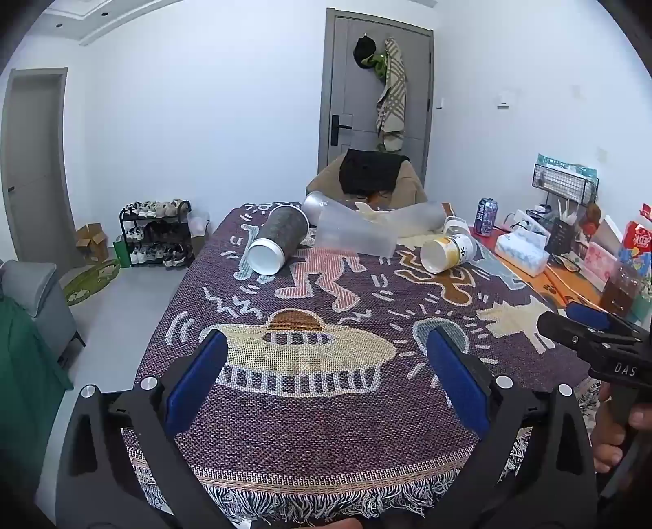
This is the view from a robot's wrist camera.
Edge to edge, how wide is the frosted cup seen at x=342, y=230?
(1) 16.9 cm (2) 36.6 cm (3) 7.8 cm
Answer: 3
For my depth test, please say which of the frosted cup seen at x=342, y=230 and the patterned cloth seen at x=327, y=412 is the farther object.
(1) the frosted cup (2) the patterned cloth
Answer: 1
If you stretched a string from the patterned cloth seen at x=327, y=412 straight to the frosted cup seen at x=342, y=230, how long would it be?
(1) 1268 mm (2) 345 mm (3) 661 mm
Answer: 2
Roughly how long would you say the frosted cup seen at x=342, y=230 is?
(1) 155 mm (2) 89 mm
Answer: 1
